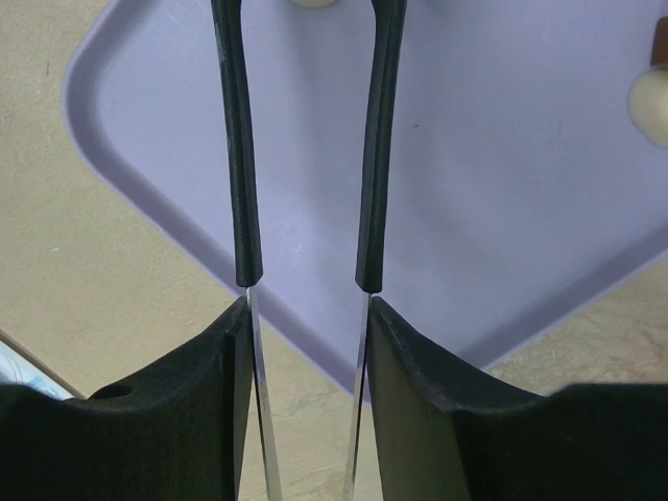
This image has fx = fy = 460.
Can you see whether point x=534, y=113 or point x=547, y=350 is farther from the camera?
Point x=547, y=350
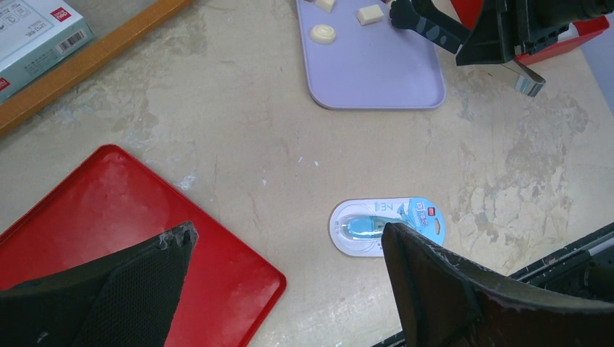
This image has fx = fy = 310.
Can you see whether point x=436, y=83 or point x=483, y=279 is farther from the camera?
Point x=436, y=83
